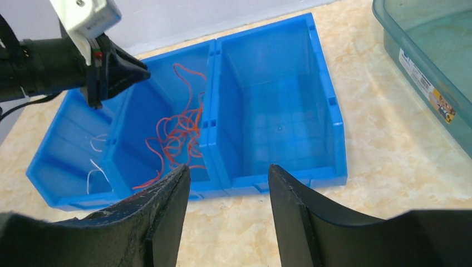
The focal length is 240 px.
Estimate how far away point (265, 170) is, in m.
0.367
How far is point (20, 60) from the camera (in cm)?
23.6
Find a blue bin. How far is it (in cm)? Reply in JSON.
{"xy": [274, 122], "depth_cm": 40.6}
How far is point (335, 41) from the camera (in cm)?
46.5
